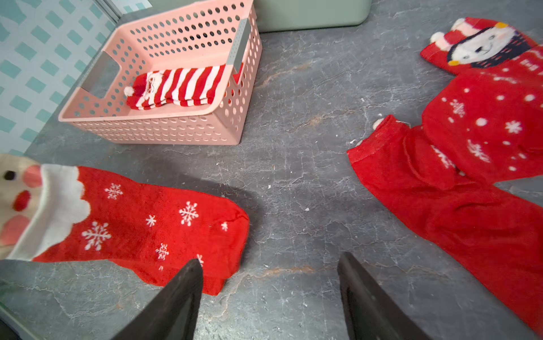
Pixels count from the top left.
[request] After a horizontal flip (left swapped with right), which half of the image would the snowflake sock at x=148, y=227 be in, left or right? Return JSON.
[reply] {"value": "right"}
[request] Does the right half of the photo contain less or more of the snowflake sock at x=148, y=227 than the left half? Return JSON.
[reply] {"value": "less"}
